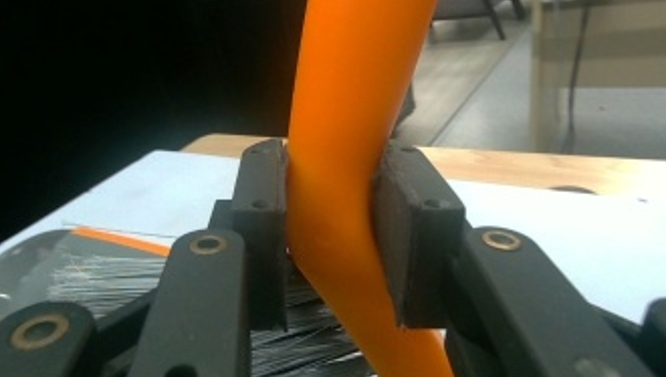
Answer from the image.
Give me the range from the camera to point (231, 107). A rough figure will do.
5 ft.
What's the depth of point (654, 138) in this frame? A rough figure will do.
5 ft.
Please give distance of point (654, 138) from point (25, 242). A rough figure will do.
5 ft.
Measured from the camera, is point (277, 263) farther than point (25, 242)?
Nope.
